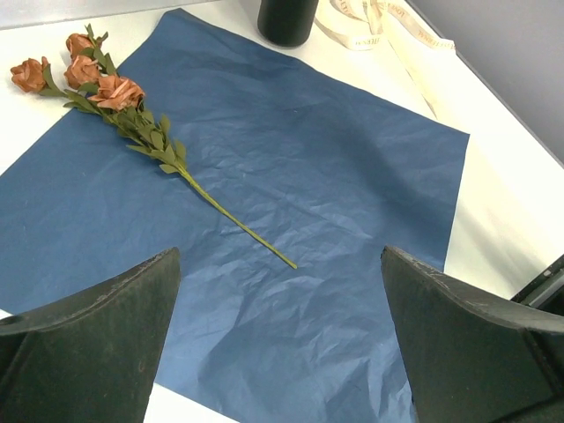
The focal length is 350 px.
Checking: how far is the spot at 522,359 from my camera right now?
2.4 in
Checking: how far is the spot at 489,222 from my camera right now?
21.5 in
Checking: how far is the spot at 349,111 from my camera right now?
23.0 in
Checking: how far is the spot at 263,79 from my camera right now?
22.5 in
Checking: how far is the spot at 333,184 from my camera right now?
20.0 in
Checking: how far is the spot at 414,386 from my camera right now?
4.5 in
